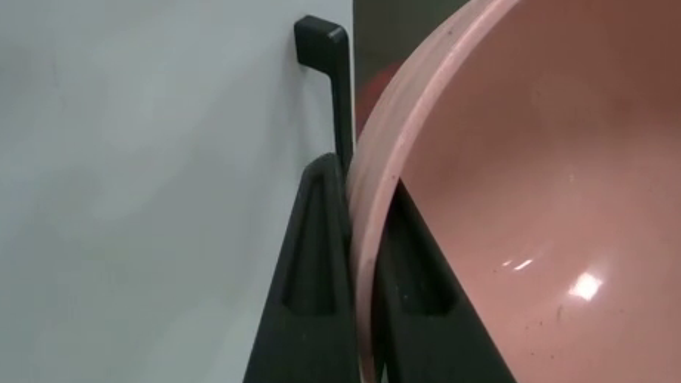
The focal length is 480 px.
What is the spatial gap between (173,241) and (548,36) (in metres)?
0.165

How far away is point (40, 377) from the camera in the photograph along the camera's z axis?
0.180 metres

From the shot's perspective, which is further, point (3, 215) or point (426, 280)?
point (3, 215)

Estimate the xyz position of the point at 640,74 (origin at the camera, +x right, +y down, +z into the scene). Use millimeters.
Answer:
(85, -33, 141)

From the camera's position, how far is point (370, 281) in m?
0.088

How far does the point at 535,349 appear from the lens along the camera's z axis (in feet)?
0.505

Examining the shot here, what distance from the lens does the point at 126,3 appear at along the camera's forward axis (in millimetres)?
153

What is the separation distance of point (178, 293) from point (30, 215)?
0.288ft

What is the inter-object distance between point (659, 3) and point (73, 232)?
0.625 feet

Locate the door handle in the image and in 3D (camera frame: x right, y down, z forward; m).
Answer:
[325,70], at (-0.007, -0.057, 0.229)

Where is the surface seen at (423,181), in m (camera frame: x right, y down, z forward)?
(0.023, -0.003, 0.136)

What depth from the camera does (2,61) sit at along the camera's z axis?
0.129 m

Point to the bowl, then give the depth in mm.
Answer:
(584, 195), 158 mm

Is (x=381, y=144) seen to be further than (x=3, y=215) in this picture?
No

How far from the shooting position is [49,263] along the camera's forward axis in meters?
0.165

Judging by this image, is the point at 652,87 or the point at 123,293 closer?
the point at 652,87

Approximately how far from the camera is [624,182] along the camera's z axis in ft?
0.517

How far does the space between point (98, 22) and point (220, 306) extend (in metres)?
0.160

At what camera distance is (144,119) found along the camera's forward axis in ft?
0.575
